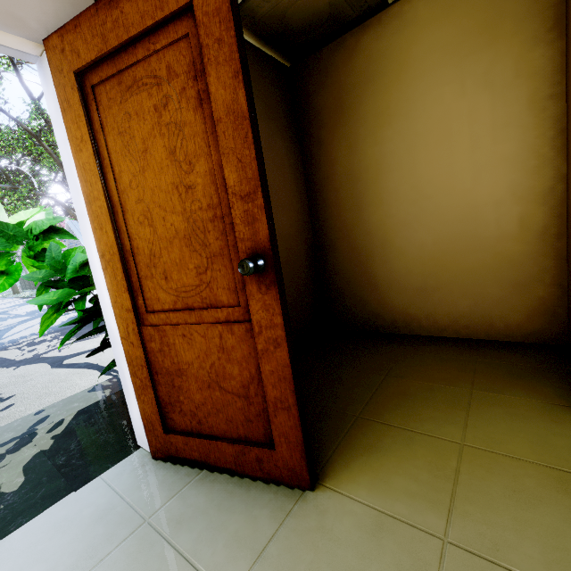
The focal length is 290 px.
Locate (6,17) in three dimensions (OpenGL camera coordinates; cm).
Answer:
(-117, 113, -120)

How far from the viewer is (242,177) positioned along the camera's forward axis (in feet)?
3.44

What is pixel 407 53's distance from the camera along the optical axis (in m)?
2.26

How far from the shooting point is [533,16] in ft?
5.98

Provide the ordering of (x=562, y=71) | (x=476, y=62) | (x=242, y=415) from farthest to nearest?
(x=476, y=62), (x=562, y=71), (x=242, y=415)

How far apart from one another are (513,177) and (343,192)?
132cm

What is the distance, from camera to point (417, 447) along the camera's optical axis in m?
1.37

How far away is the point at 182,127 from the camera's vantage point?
1134mm

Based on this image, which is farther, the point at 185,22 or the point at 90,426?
the point at 90,426

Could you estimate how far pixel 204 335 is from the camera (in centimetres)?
129

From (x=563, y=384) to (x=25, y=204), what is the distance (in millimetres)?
19518

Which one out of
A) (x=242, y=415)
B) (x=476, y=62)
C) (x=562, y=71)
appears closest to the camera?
(x=242, y=415)

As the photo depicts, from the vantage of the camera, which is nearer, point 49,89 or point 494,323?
point 49,89

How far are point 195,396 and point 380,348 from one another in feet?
5.63

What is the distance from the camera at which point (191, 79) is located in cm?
108

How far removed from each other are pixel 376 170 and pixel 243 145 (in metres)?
1.93

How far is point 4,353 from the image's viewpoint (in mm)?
6113

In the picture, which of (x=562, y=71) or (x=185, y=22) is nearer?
(x=185, y=22)

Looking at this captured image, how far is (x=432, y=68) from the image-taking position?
219 cm

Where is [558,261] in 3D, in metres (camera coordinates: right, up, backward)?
(1.92, 0.17, -2.01)

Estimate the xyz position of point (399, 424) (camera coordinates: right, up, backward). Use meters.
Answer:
(0.62, -0.75, -1.55)

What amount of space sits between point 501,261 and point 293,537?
229cm

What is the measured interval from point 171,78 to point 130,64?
213 mm
